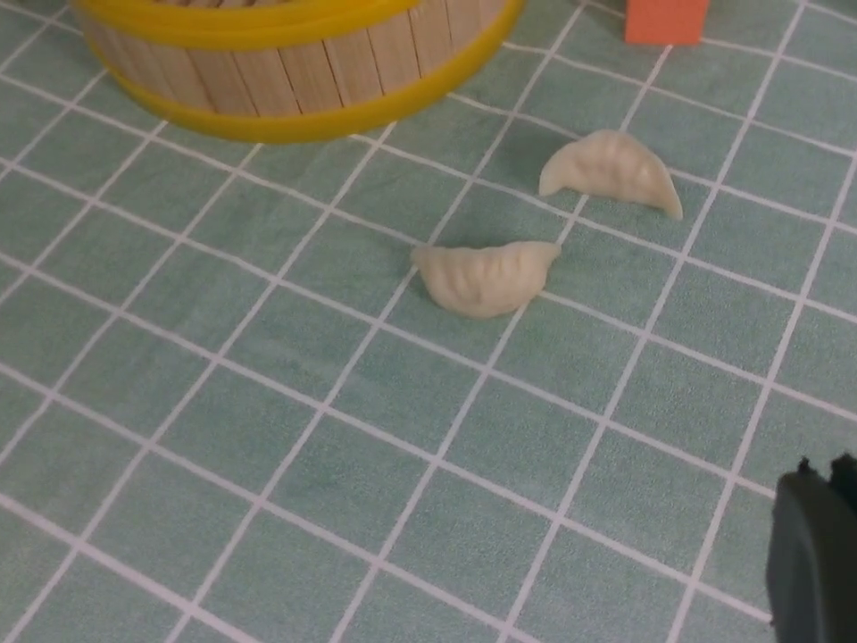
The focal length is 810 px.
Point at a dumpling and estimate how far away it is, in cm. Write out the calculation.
Position in the image: (603, 166)
Edges: (550, 158), (671, 178)
Size in the image = √((671 − 550)² + (178 − 158)²) = 123 px
True size ≈ 4.9 cm
Depth = focal length × true size ÷ size in the image = 810 × 4.9 ÷ 123 = 32.3 cm
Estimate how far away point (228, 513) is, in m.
0.285
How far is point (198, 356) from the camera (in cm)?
31.7
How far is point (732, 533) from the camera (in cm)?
27.4
